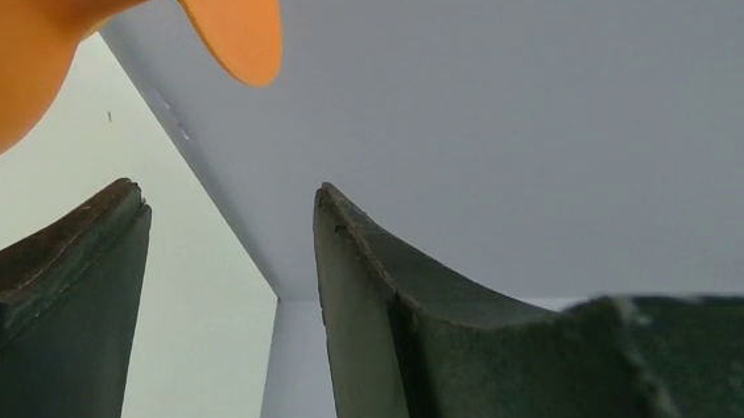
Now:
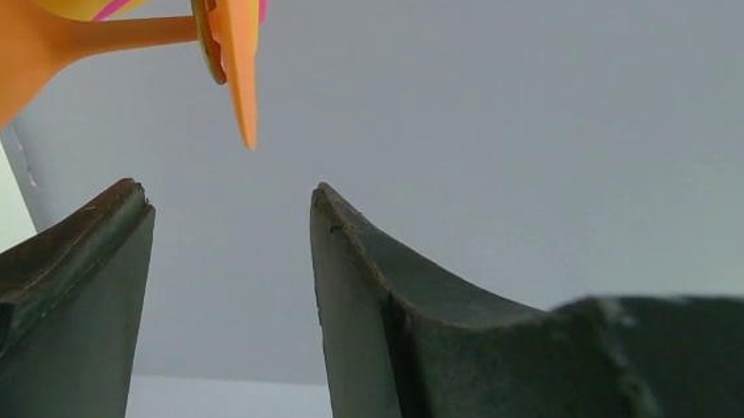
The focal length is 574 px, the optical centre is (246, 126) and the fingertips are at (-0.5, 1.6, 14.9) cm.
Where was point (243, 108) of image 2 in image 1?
[222, 49]
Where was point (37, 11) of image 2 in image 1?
out of view
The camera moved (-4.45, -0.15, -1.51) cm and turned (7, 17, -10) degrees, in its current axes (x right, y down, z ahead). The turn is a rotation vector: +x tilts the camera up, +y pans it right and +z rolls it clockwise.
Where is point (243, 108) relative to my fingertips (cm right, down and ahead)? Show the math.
In image 1: (222, 49)
Lens distortion: small
Without the rotation = (222, 49) rotated by (-7, -17, 10) degrees = (54, 99)
Shift in x = 54 − 243 = -189 px
Pixels from centre = 54 − 246 = -192 px
Depth = (focal length × move right − pixels from centre × move ahead) ÷ shift = (574 × (-4.45) − (-192) × (-1.51)) ÷ (-189) = (-2554.3 − 289.92) ÷ (-189) = -2844.22 ÷ (-189) = 15.0 cm
Right of the camera = (x − centre x) × depth ÷ focal length = (243 − 246) × 15.0 ÷ 574 = -0.1 cm
Down from the camera = (y − centre y) × depth ÷ focal length = (108 − 126) × 15.0 ÷ 574 = -0.5 cm
Offset = (right, down, depth) − fingertips = (-0.1, -0.5, 15.0) − (-0.5, 1.6, 14.9) = (0.4, -2.1, 0.1) cm
Between the fingers? no
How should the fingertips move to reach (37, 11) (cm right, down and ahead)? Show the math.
In image 1: out of view, so can't triangulate
Depth by eye ≈ 17.3 cm
Right of the camera = (x − centre x) × depth ÷ focal length = (37 − 246) × 17.3 ÷ 574 = -6.3 cm
Down from the camera = (y − centre y) × depth ÷ focal length = (11 − 126) × 17.3 ÷ 574 = -3.5 cm
Offset = (right, down, depth) − fingertips = (-6.3, -3.5, 17.3) − (-0.5, 1.6, 14.9) = (-5.8, -5.1, 2.4) cm
Between the fingers? no
